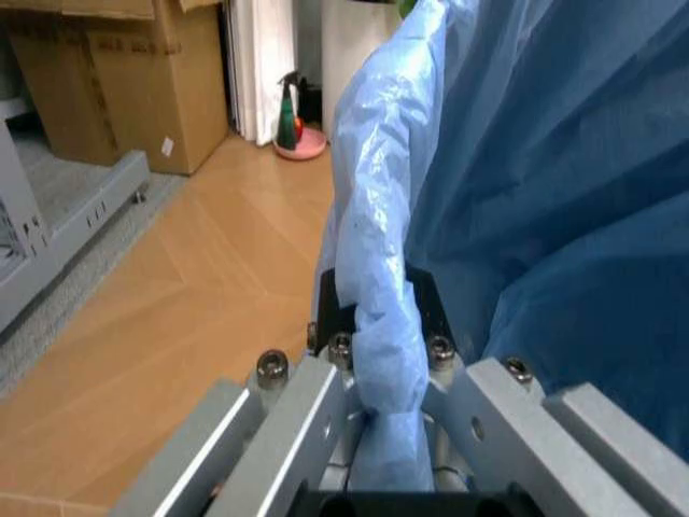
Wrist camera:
Measured from the camera, the closer of the point at x=190, y=303 and the point at x=104, y=102 is the point at x=190, y=303.
The point at x=149, y=67 and the point at x=517, y=116 differ in depth, and the closer of them is the point at x=517, y=116.
Looking at the point at x=183, y=241 and the point at x=279, y=339, what sits nearer the lens is the point at x=279, y=339.
Along the camera's viewing axis, the point at x=226, y=105 is 140.8 cm out.
